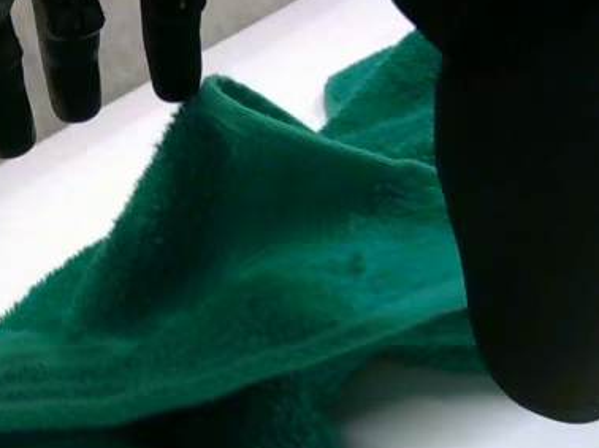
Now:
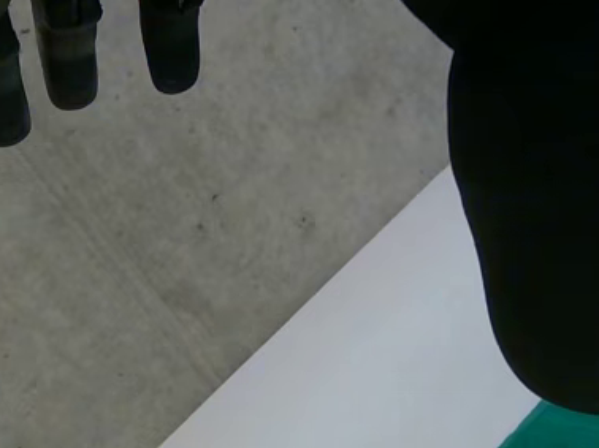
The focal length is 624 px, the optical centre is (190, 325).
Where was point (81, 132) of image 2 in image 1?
out of view
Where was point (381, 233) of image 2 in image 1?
[227, 40]
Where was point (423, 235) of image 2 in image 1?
[256, 42]
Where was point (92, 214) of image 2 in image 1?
out of view
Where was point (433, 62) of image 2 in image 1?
out of view
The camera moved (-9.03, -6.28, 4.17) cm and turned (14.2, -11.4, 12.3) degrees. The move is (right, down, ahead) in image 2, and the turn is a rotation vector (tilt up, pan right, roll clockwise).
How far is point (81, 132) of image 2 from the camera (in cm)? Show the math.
Match in image 1: out of view, so can't triangulate
Estimated depth ≈ 66.1 cm
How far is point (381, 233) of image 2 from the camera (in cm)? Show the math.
Match in image 1: (227, 40)
Lens distortion: small
Corrected for the turn = (227, 40) rotated by (-14.2, 11.4, -12.3) degrees = (303, 192)
Parallax in x = 303 - 381 = -78 px
Pixels from centre = 303 - 190 = 113 px
Depth = (focal length · move right - pixels from centre · move ahead) / parallax = (624 · (-9.03) - 113 · 4.17) / (-78) = (-5634.72 - 471.21) / (-78) = -6105.93 / (-78) = 78.3 cm
